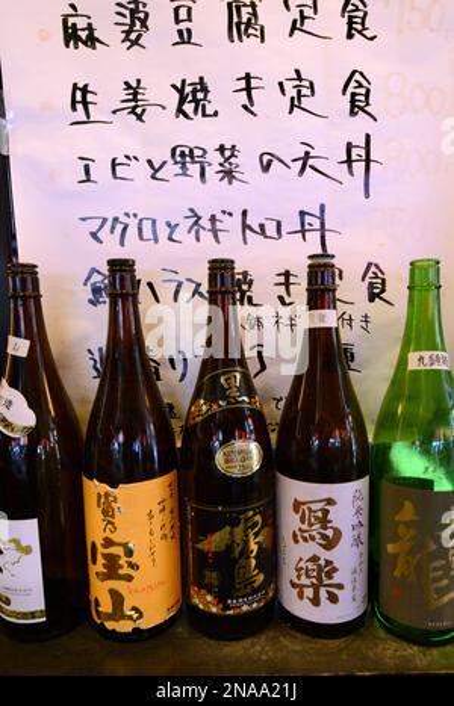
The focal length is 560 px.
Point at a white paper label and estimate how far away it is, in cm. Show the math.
Pixel: (323, 549)
Edge pixels: (320, 484), (326, 622)
Size in pixels = √((326 − 320)² + (622 − 484)²) = 138 px
Physical size ≈ 14.3 cm
Depth = focal length × physical size / size in pixels = 560 × 14.3 / 138 = 58.0 cm
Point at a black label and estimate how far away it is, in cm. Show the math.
Pixel: (230, 558)
Edge pixels: (229, 614), (232, 510)
Size in pixels = √((232 − 229)² + (614 − 510)²) = 104 px
Physical size ≈ 10.8 cm
Depth = focal length × physical size / size in pixels = 560 × 10.8 / 104 = 58.2 cm
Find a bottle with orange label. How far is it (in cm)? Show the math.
Pixel: (129, 483)
Edge pixels: (123, 259), (135, 637)
Size in pixels = √((135 − 123)² + (637 − 259)²) = 378 px
Physical size ≈ 39.7 cm
Depth = focal length × physical size / size in pixels = 560 × 39.7 / 378 = 58.8 cm
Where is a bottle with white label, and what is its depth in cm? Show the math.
Pixel: (323, 478)
Edge pixels: (323, 254), (323, 635)
Size in pixels = 635 − 254 = 381 px
Physical size ≈ 40.0 cm
Depth = focal length × physical size / size in pixels = 560 × 40.0 / 381 = 58.8 cm
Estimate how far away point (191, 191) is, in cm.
68.1
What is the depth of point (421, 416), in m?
0.633
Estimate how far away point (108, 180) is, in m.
0.677
